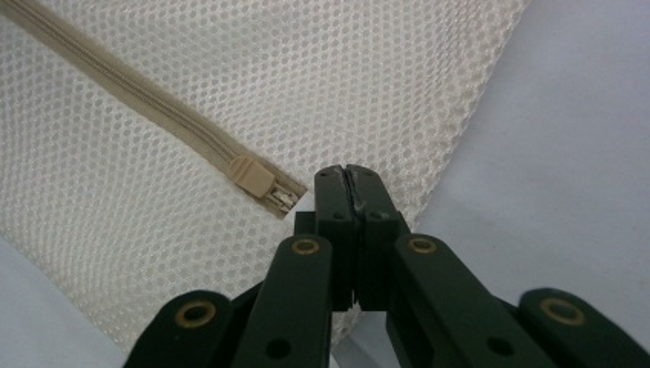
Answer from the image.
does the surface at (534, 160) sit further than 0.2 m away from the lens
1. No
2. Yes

1.

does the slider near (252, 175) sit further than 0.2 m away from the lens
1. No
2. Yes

1.

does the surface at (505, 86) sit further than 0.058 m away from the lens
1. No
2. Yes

2.

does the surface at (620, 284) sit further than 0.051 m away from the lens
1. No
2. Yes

2.

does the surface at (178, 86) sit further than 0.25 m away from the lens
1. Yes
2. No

2.

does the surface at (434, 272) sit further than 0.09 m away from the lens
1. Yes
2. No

2.

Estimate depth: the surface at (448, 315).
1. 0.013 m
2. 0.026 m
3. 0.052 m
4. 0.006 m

3.

